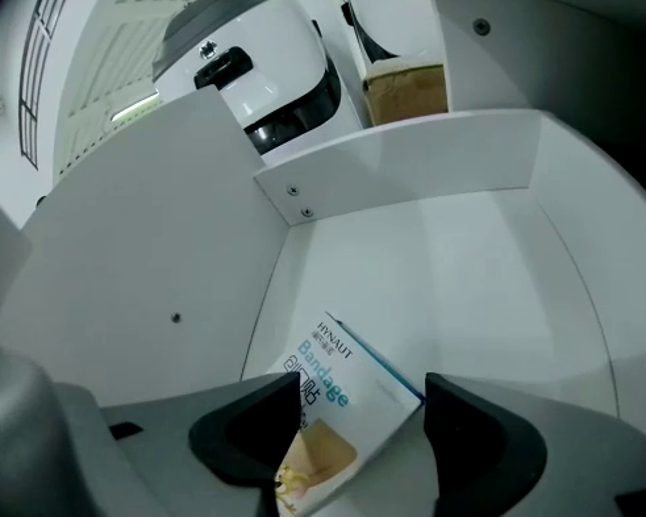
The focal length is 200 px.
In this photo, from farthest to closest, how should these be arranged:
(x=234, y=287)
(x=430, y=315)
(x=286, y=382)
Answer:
(x=234, y=287)
(x=430, y=315)
(x=286, y=382)

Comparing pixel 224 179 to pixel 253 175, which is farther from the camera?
pixel 253 175

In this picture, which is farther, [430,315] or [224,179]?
[224,179]

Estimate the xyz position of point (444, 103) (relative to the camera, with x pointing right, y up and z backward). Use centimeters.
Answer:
(14.3, 20.4, -19.1)

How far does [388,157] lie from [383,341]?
157 millimetres

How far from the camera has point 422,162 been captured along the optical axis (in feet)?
0.523

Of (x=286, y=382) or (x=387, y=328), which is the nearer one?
(x=286, y=382)

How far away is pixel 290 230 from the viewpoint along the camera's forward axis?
0.257 meters

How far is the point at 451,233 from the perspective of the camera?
5.85 inches

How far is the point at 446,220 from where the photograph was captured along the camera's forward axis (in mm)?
159

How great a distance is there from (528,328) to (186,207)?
0.842 feet

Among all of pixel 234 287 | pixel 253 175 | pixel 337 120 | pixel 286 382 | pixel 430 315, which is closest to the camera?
pixel 286 382

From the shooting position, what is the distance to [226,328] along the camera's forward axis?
158 millimetres

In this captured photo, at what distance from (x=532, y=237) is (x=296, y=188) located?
9.08 inches

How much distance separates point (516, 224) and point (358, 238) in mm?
148

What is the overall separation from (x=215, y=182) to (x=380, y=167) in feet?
0.494

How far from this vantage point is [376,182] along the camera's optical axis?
188mm

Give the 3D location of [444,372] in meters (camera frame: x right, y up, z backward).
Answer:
(0.072, -0.069, -0.094)

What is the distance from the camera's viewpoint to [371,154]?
168 mm

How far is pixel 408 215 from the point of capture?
18.3 cm

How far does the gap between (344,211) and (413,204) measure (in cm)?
7.8

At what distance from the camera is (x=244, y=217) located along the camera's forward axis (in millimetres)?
195

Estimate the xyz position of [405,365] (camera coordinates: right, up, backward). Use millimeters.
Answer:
(51, -68, -108)
